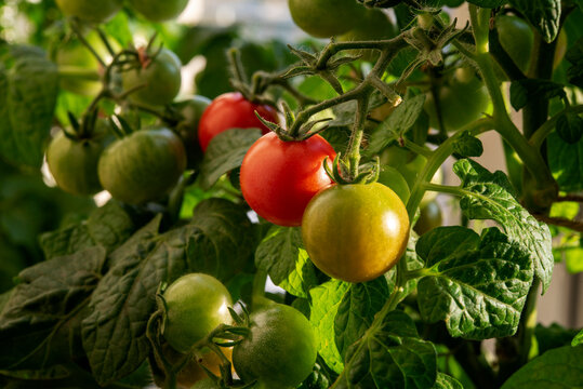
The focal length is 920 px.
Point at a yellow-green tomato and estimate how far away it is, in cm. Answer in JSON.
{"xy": [355, 230], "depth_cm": 33.7}
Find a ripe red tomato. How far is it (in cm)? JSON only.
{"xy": [285, 176], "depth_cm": 36.4}
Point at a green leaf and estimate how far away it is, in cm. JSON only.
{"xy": [505, 214], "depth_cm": 36.5}
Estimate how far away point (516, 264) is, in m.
0.367
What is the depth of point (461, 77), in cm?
48.9
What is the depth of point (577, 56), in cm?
42.5
